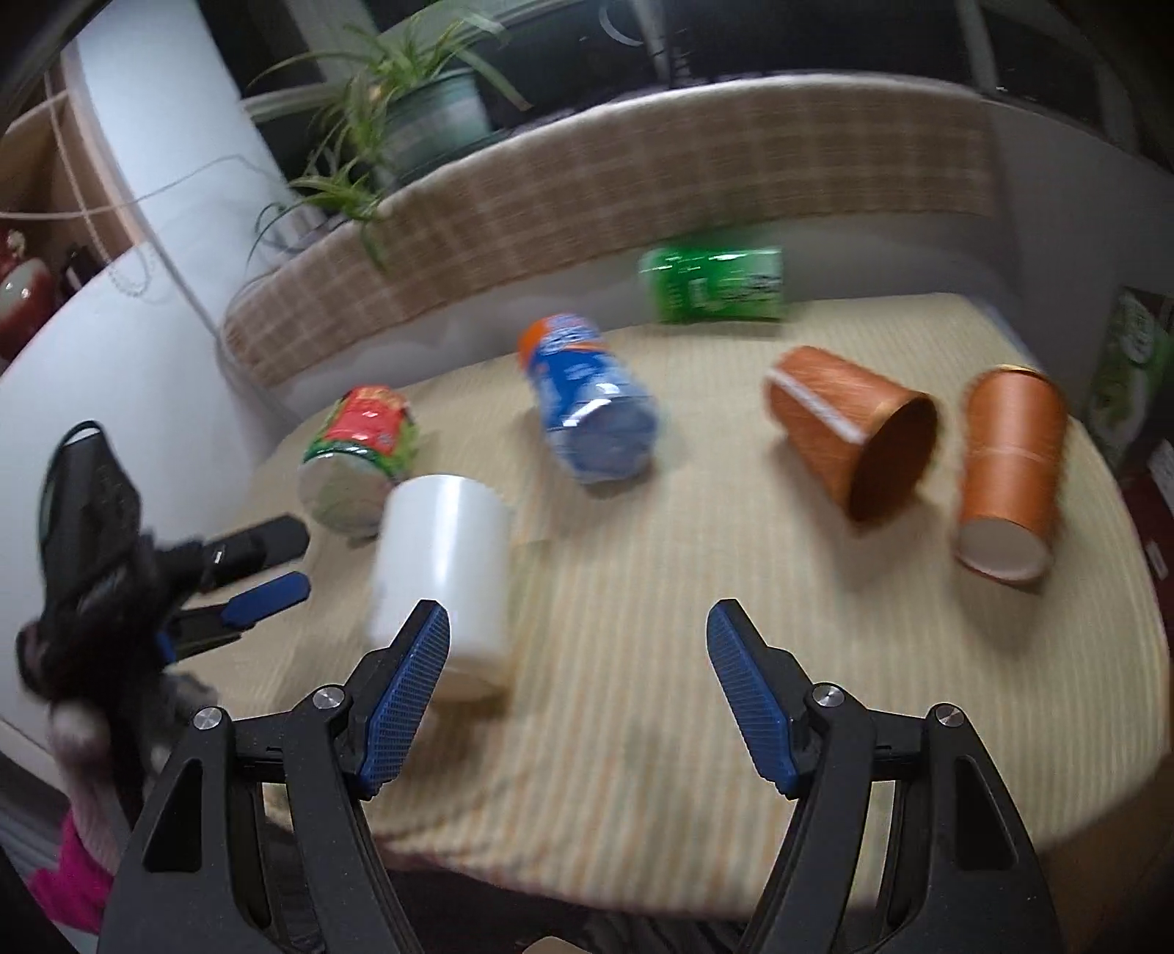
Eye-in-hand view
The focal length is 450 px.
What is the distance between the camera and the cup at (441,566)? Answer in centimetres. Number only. 18.9
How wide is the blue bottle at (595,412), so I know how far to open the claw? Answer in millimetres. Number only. 57
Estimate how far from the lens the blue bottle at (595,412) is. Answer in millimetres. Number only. 233
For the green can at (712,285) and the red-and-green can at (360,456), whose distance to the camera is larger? green can
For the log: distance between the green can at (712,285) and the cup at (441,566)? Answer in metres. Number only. 0.284
